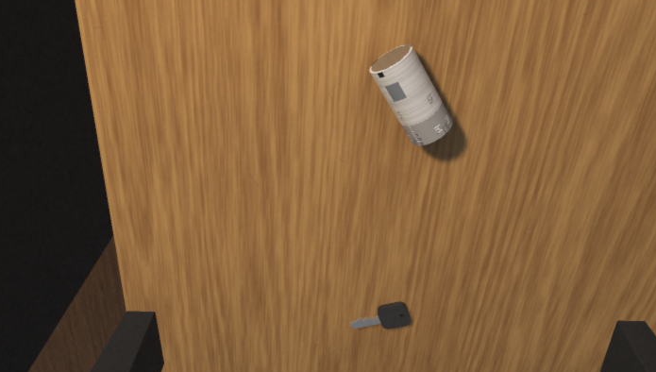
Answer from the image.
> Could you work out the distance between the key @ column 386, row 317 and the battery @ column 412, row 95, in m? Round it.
approximately 0.18 meters
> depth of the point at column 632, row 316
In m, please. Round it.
approximately 0.41 meters
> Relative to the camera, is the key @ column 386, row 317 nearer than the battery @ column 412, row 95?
no
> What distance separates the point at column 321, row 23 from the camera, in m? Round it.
approximately 0.32 meters
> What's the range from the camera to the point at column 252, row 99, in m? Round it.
approximately 0.34 meters
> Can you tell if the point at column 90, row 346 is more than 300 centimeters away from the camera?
no
